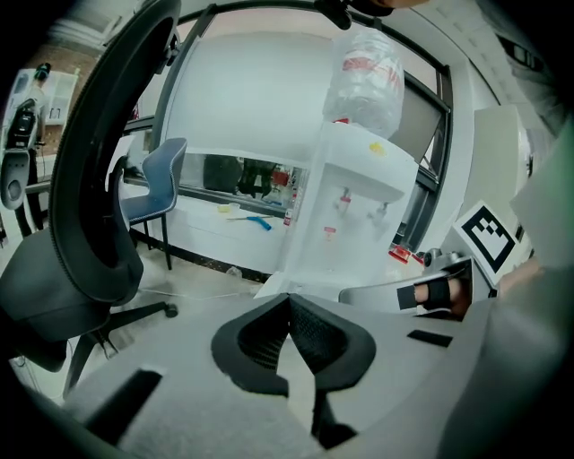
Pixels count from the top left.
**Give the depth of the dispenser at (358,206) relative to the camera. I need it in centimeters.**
35 cm

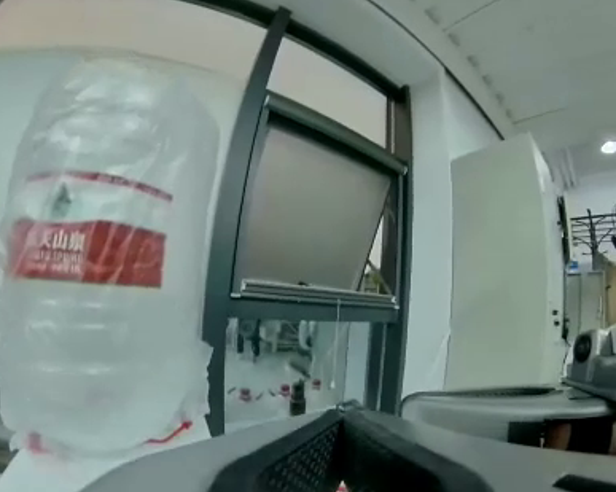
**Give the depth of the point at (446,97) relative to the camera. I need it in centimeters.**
124 cm

